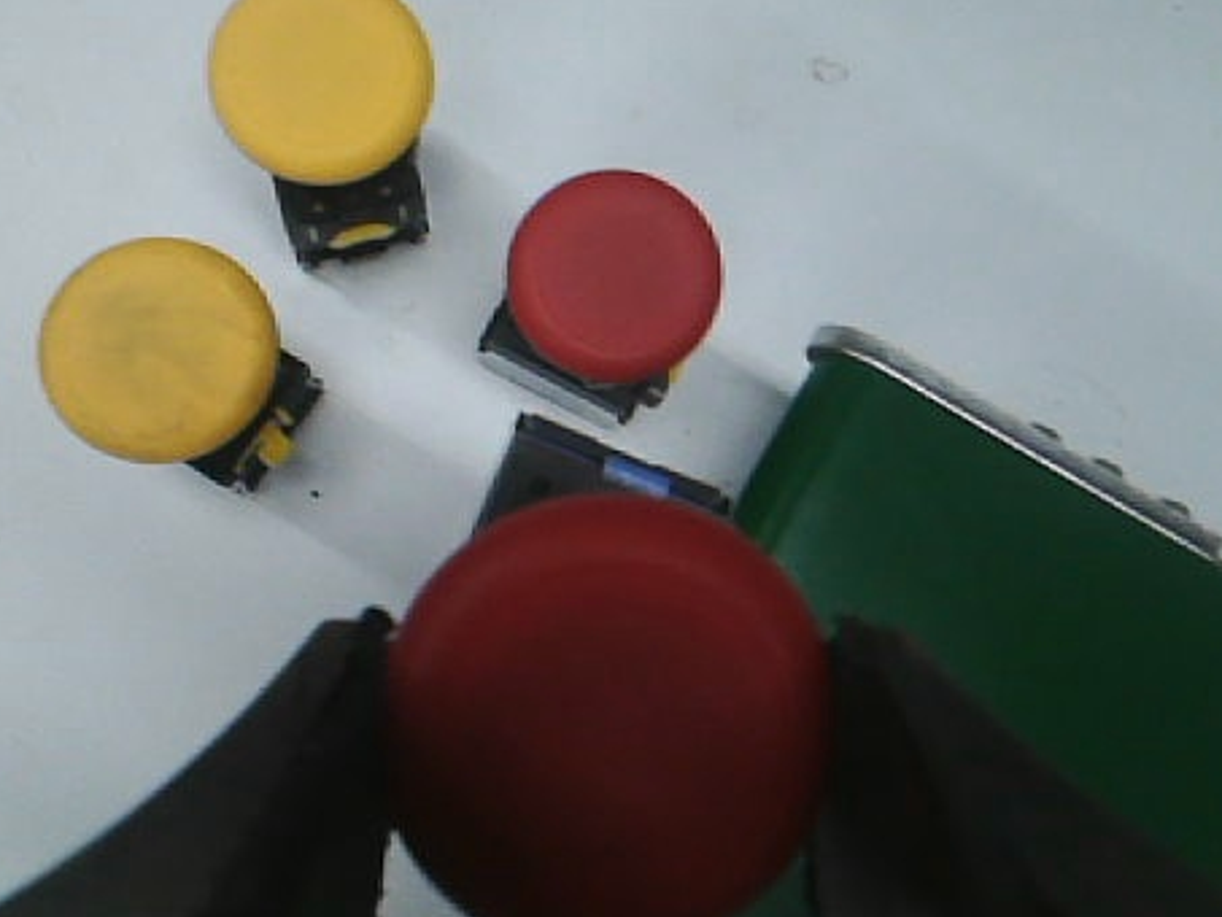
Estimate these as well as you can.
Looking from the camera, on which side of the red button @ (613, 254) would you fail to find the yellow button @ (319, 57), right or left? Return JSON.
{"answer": "right"}
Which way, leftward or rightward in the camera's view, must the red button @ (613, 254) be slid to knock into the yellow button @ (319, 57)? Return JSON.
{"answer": "leftward"}
